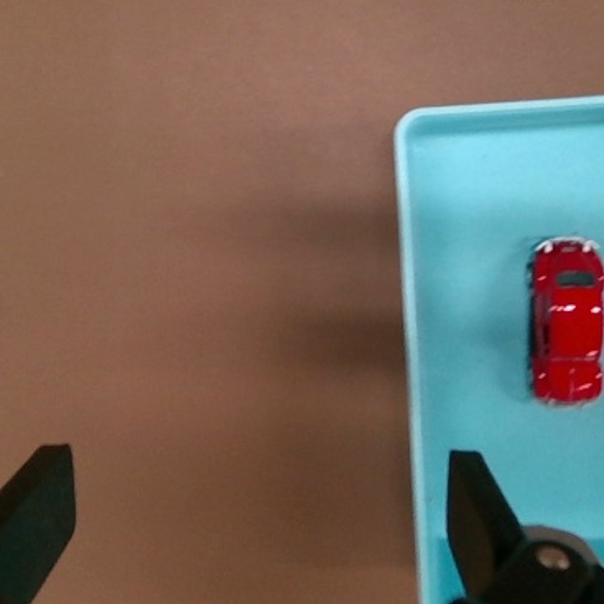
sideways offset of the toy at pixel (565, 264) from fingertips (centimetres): right: 17.5
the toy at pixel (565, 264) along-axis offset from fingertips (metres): 0.240
